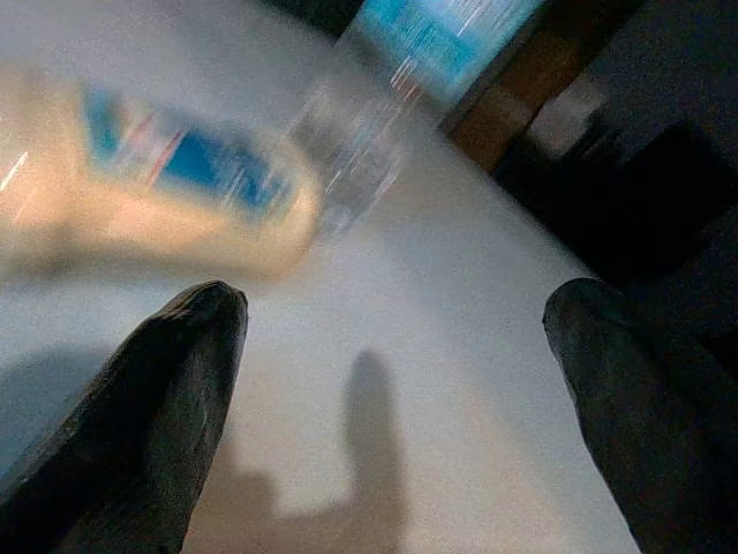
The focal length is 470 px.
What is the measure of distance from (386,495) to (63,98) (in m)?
0.146

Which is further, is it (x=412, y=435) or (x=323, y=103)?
(x=323, y=103)

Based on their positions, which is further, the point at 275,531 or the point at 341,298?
the point at 341,298

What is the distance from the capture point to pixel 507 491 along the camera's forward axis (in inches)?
7.28

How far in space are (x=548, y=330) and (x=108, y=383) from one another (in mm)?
86

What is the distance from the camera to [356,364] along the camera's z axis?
0.606ft

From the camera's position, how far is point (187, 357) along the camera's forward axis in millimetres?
69

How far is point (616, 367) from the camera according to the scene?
77mm

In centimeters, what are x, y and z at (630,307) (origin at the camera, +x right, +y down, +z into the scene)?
(4.7, 0.7, 8.3)

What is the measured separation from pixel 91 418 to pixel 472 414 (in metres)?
0.177

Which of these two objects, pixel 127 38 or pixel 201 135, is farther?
pixel 127 38

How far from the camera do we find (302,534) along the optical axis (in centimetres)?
12.0

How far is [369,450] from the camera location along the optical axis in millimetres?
156

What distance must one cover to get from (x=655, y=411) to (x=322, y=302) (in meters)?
0.146

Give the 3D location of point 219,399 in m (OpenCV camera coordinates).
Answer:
(-0.027, 0.023, 0.084)

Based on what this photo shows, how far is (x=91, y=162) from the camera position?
0.381ft

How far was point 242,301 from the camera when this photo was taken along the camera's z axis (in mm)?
99

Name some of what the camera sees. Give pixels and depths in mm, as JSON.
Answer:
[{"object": "sauce bottle", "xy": [149, 185], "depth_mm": 124}]
